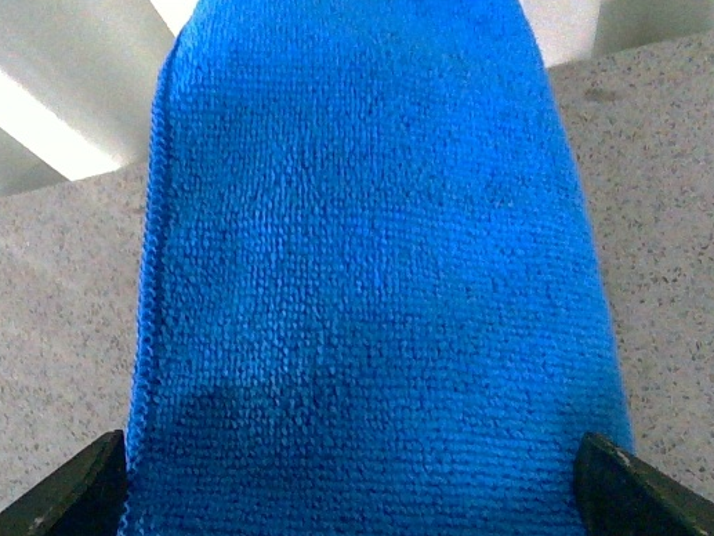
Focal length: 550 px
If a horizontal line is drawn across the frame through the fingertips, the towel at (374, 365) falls above it.
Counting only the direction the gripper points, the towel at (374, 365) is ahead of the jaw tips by 1 cm.
